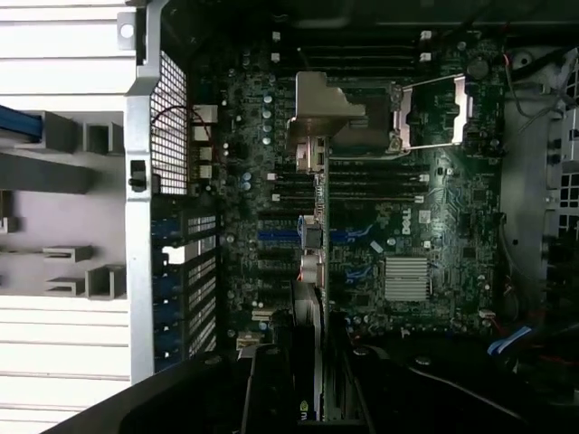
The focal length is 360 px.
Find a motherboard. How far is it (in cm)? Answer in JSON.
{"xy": [404, 181], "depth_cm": 35.4}
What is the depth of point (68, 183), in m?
0.361
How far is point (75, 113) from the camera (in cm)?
39.1
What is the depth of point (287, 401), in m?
0.080
